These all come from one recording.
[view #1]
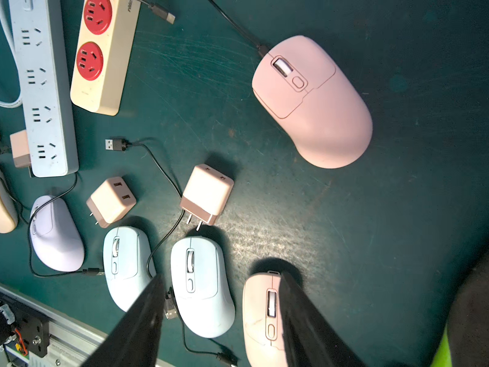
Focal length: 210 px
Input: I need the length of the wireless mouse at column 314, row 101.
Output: 11 cm
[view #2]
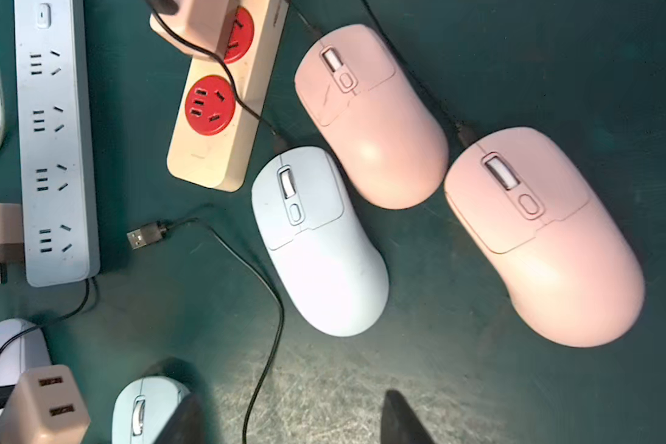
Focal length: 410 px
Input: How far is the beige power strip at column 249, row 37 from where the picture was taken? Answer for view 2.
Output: 27 cm
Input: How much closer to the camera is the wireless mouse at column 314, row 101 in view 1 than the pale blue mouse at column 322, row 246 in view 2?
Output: 7 cm
